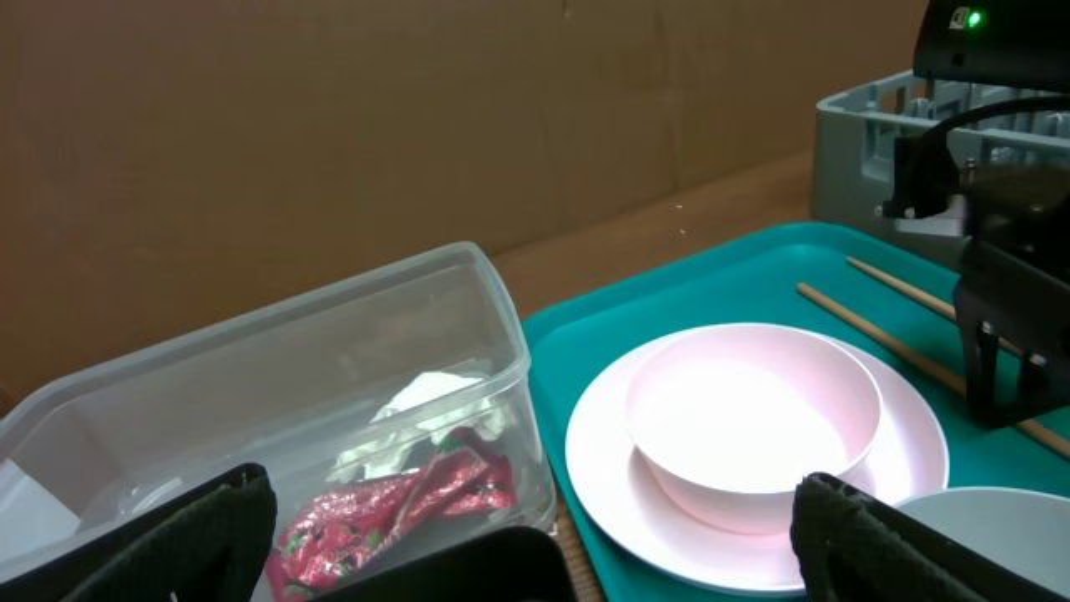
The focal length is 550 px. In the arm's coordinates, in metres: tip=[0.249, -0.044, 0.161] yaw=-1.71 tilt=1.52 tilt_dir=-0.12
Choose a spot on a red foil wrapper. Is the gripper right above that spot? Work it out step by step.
Red foil wrapper: pixel (355, 520)
Spot straight below the gripper: below the picture
Gap right in the picture ~ -0.134 m
Gap up in the picture ~ 0.131 m
Picture right, in the arm's axes = (cos(yaw), sin(yaw)) = (cos(-1.71), sin(-1.71)) = (-0.139, -0.990)
Picture up, in the arm's axes = (-sin(yaw), cos(yaw)) = (0.990, -0.139)
Move = gap right * picture right + gap up * picture up = -0.134 * (-0.139, -0.990) + 0.131 * (0.990, -0.139) = (0.148, 0.114) m
Target = tip + move = (0.249, -0.044) + (0.148, 0.114) = (0.397, 0.070) m
Distance to move = sqrt(0.148**2 + 0.114**2) = 0.187 m
Lined up (within 0.02 m)? 0.187 >= 0.02, so no
